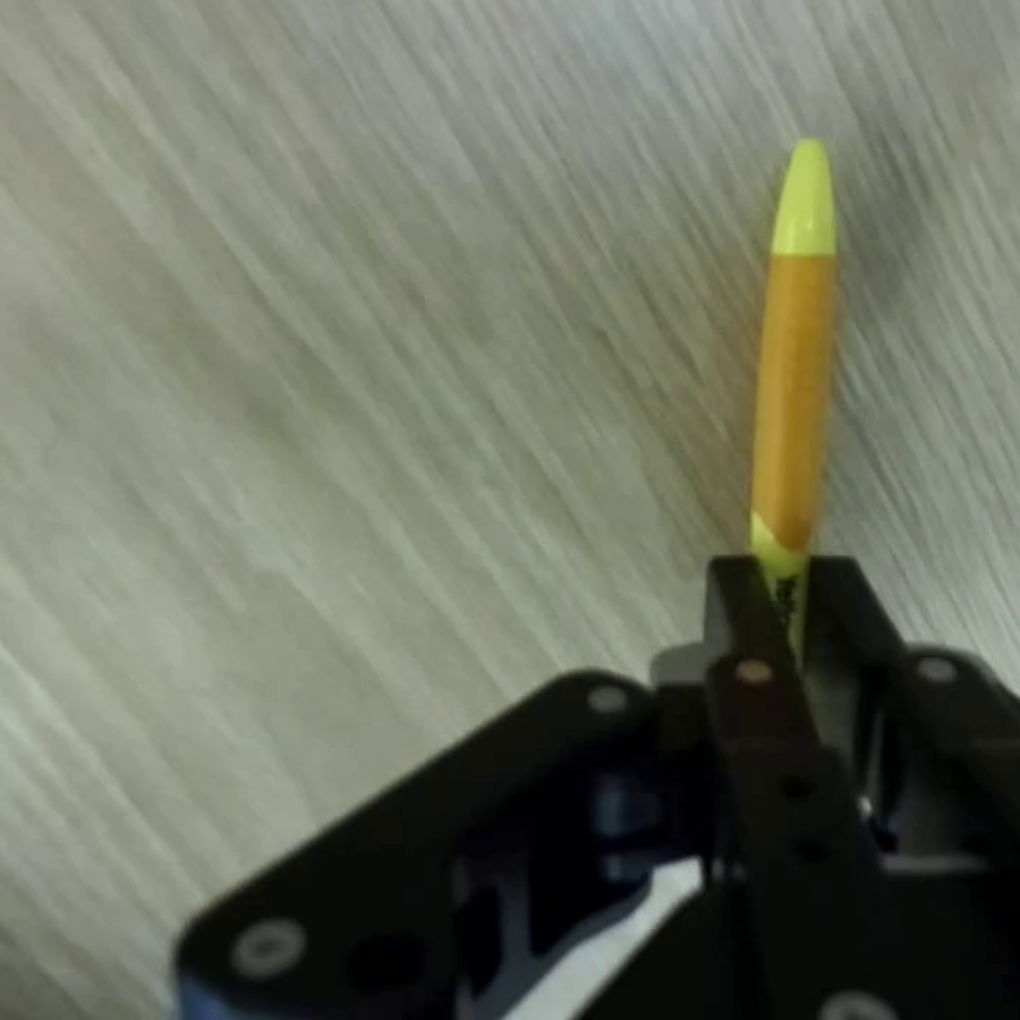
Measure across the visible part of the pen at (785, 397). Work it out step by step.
Real span ≈ 1.2 cm
Endpoints: (755, 395), (831, 401)
Span in the image = √((831 - 755)² + (401 - 395)²) = 76 px
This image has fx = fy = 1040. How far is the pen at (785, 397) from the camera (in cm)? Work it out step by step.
Depth = focal length × real span / span in the image = 1040 × 1.2 / 76 = 16.4 cm
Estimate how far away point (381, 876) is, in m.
0.09
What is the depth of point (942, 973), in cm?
8.2
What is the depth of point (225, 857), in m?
0.20
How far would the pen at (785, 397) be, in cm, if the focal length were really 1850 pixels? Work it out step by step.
Depth = focal length × real span / span in the image = 1850 × 1.2 / 76 = 29.2 cm
